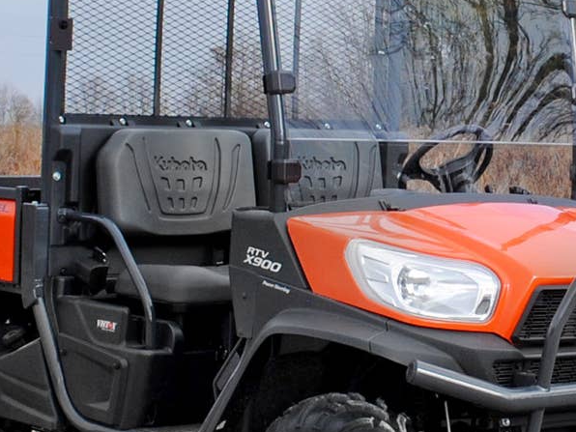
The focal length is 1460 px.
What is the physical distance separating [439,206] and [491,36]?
88cm

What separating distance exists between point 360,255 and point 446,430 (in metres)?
0.68

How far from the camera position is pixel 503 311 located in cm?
397

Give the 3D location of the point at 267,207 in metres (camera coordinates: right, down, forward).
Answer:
(-0.08, -0.03, 5.34)

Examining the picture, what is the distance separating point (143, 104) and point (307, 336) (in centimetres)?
158

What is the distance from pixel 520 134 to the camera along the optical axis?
16.3 ft

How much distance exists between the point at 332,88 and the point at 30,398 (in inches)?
61.2

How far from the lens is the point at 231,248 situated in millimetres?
4480

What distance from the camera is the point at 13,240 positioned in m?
5.11

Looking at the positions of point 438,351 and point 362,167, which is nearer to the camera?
point 438,351

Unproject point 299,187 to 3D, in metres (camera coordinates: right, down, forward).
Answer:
(0.04, -0.10, 4.94)

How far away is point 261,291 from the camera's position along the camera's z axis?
4.36m

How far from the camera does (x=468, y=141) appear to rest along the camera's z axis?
4881 mm

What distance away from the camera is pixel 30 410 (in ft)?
16.9

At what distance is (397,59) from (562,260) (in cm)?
106

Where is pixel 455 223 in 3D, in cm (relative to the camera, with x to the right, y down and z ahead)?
(48, 2, 421)

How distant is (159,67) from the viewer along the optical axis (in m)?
5.53

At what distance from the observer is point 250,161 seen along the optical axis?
5.44 m

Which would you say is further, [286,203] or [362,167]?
[362,167]

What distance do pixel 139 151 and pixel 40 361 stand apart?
2.68 feet
